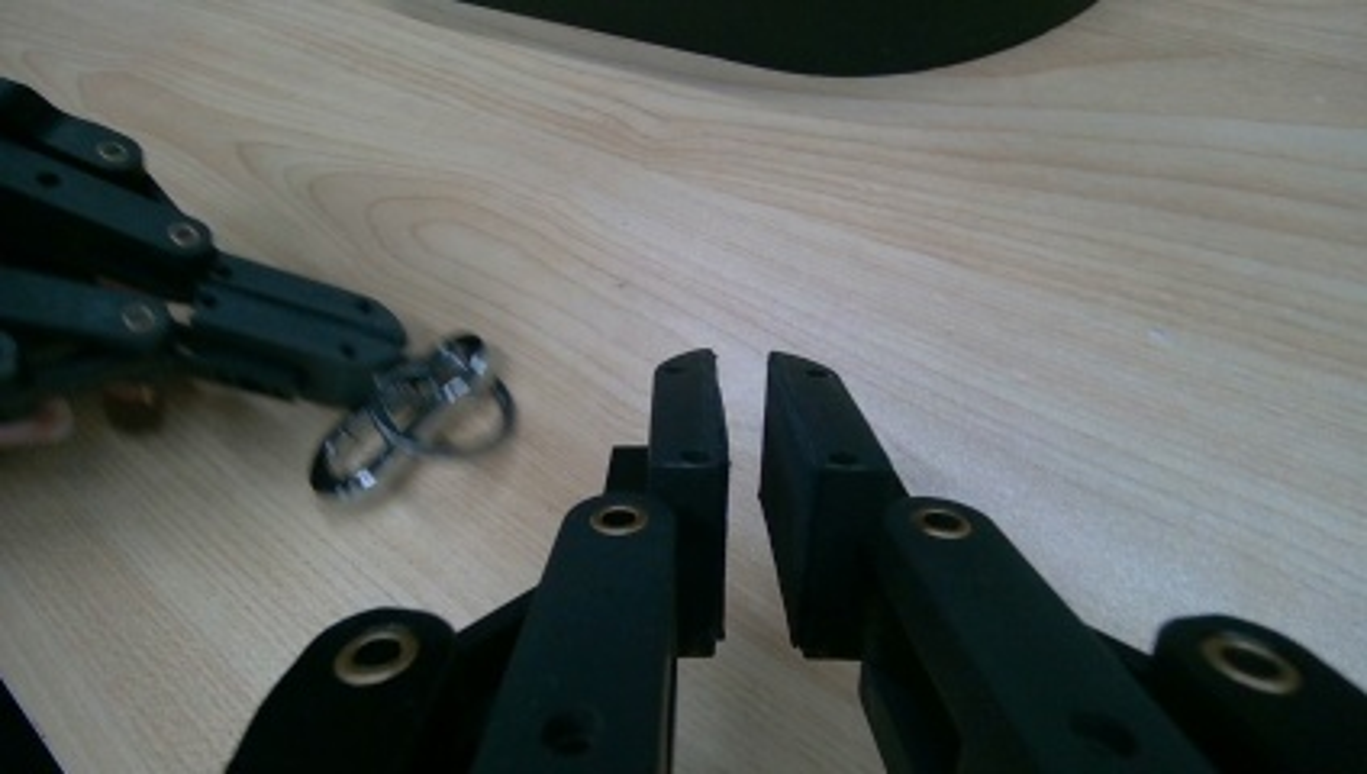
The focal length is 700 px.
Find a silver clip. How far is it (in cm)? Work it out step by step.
Pixel: (385, 433)
Edges: (311, 476), (496, 378)
Size in the image = √((496 − 311)² + (476 − 378)²) = 209 px
Physical size ≈ 4.6 cm
Depth = focal length × physical size ÷ size in the image = 700 × 4.6 ÷ 209 = 15.4 cm
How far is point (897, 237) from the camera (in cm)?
16.0
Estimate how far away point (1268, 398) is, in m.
0.125
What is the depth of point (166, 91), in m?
0.273
